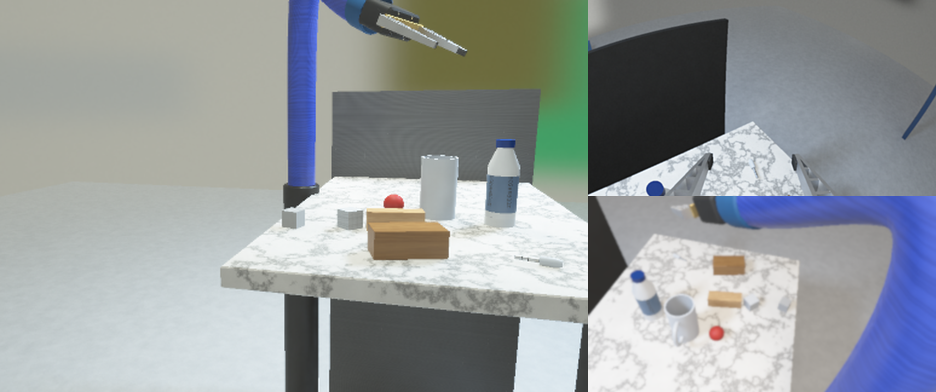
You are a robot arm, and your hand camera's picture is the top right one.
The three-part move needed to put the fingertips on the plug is 0.0 inches right, 7.0 inches down and 10.8 inches forward.
